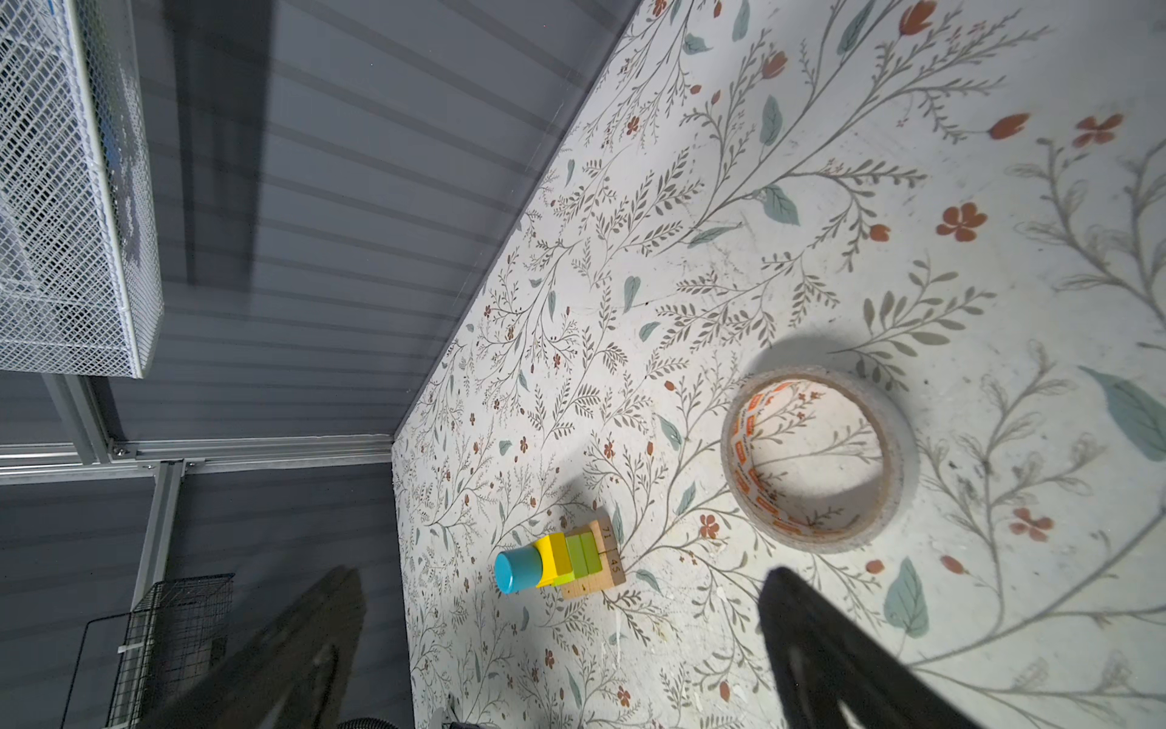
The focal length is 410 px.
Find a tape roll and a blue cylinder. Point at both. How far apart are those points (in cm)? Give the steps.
Tape roll: pixel (820, 457), depth ~ 23.0 cm
Blue cylinder: pixel (520, 563), depth ~ 32.2 cm
Gap in the image plane ~ 20.5 cm
Depth gap = 32.2 - 23.0 = 9.2 cm
Straight-line distance = sqrt(gap in the image plane**2 + depth gap**2) = sqrt(20.5**2 + 9.2**2) = 22.5 cm
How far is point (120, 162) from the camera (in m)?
0.29
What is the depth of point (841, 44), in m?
0.24
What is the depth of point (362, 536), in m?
0.85
